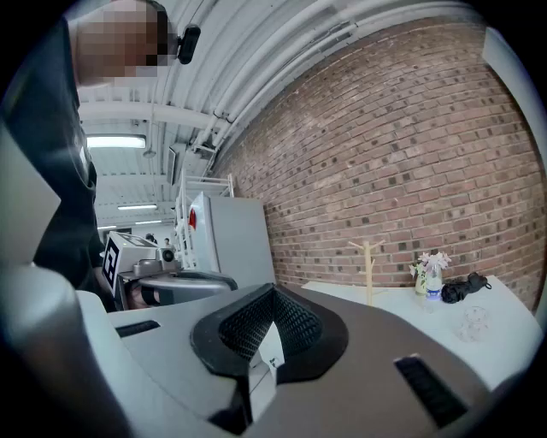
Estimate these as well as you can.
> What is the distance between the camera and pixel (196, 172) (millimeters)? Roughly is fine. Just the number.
2263
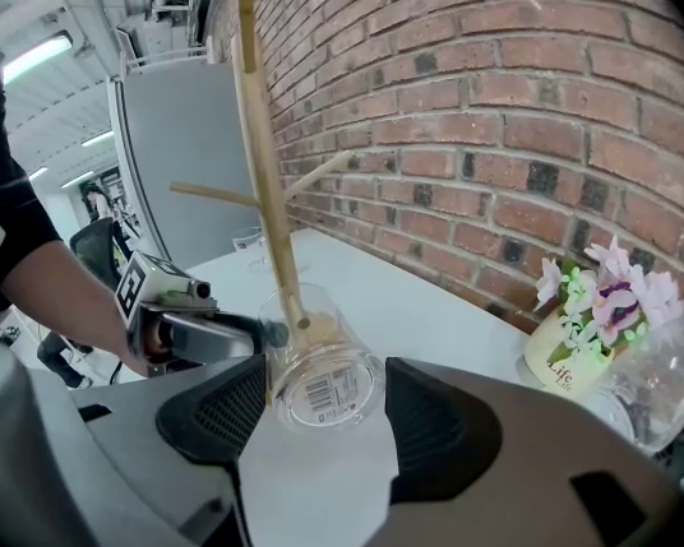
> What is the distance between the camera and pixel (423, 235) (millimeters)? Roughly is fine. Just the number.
377
